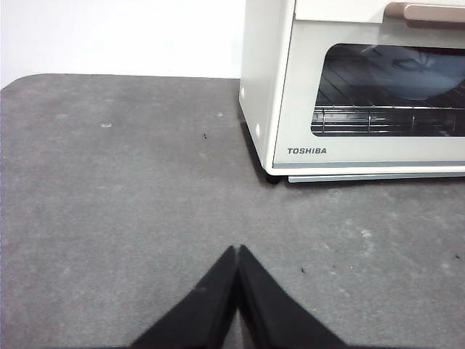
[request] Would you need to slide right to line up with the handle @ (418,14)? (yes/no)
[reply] yes
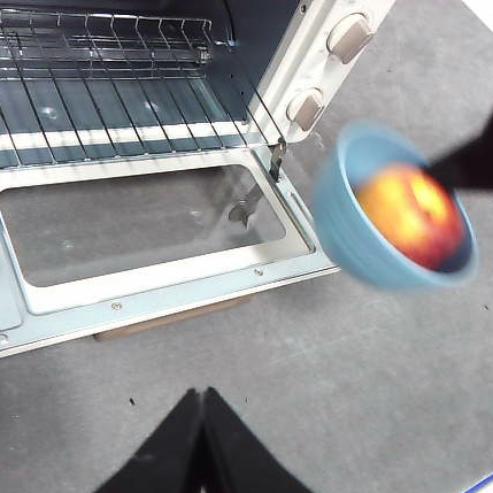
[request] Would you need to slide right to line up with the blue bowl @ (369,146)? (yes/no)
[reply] yes
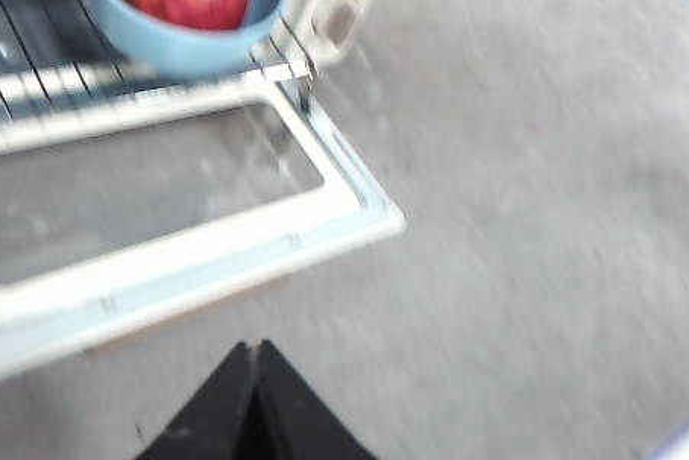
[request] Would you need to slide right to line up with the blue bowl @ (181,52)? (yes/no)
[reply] no
